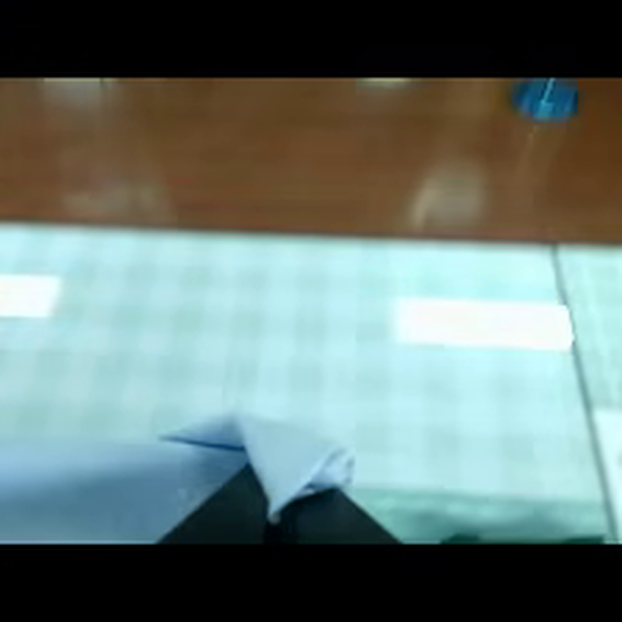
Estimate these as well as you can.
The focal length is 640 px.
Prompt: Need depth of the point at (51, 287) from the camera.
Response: Roughly 87cm

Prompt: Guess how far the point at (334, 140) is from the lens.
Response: Roughly 106cm

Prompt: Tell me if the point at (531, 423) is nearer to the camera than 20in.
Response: Nope

